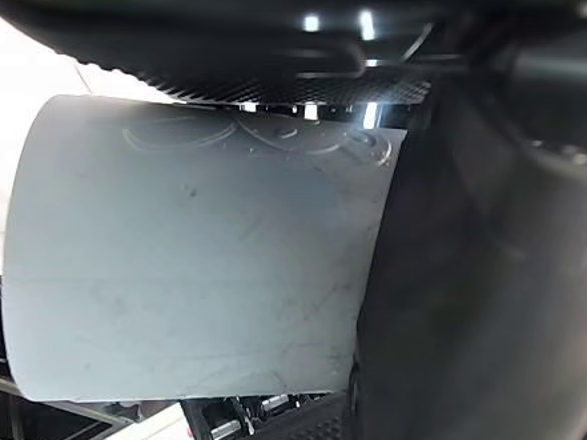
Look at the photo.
Query: What distance separates pixel x=353, y=227 from the camera, in inches? Leave out the unit.
Result: 3.0
Query: How distant is pixel x=547, y=217 from pixel x=278, y=375, in inches? Leave out the unit.
Result: 2.3
Query: Tell me how far into the scene pixel x=180, y=116 sits, measured from the camera. Measure in inches. Leave out the unit.
Result: 3.3
Query: Is pixel x=278, y=375 further away from the camera than pixel x=547, y=217?
Result: yes
Query: What's the camera depth reading for pixel x=230, y=154, in inches? Leave out the unit.
Result: 3.1
Query: From pixel x=394, y=197, how far is pixel x=230, y=154, in inches? Leave out the unit.
Result: 1.3
Query: How far away does pixel x=394, y=197 sit from the point where this was shot, in inches? Leave out the unit.
Result: 2.5
